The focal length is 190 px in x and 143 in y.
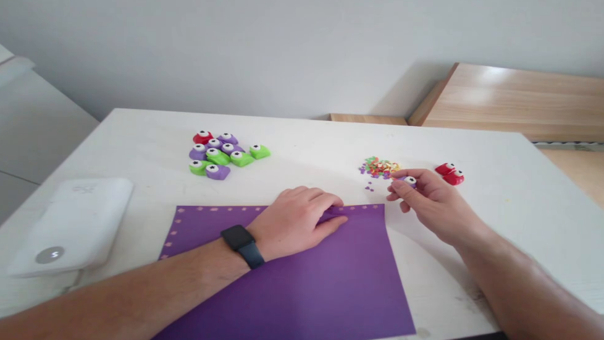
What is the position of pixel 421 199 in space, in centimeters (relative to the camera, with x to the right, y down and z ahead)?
(14.8, 4.8, 21.9)

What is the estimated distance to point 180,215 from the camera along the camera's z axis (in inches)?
11.06

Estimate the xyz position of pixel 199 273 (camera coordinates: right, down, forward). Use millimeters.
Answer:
(-95, 127, 180)

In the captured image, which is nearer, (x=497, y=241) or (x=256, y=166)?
(x=497, y=241)

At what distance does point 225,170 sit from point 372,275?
0.29 m

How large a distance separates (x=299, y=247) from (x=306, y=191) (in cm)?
9.5

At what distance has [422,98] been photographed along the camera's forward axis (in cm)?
84.9

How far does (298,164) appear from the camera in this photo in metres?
0.36

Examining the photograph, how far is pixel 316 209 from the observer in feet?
0.75

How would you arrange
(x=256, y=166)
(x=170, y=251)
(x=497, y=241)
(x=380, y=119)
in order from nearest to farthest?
(x=497, y=241)
(x=170, y=251)
(x=256, y=166)
(x=380, y=119)

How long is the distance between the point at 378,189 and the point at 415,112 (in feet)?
2.65

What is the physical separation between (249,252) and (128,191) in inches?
8.83

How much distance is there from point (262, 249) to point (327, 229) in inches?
3.46

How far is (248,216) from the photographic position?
0.28 m

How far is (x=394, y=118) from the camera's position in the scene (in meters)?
0.98

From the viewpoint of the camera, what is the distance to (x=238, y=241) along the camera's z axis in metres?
0.20

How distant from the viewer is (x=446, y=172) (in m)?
0.35

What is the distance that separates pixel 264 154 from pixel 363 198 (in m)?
0.20

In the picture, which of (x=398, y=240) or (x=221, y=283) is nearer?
(x=221, y=283)

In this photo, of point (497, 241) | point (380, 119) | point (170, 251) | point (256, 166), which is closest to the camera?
point (497, 241)

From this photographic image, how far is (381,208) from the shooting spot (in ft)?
0.91

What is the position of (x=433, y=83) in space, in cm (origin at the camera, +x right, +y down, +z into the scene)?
(55.0, -47.7, 79.4)
